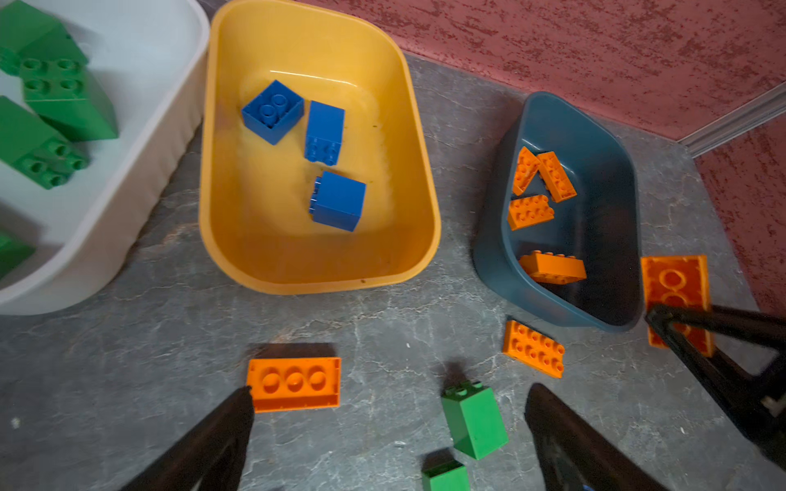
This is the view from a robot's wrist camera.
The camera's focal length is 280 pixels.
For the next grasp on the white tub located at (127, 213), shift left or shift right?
To grasp the white tub located at (127, 213), the jaws have to slide left.
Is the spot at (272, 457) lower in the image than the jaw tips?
Yes.
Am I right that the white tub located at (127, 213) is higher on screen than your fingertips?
Yes.
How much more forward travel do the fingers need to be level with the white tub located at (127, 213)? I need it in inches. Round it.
The white tub located at (127, 213) lies ahead of the gripper tips, along the gripper axis, by 4in.
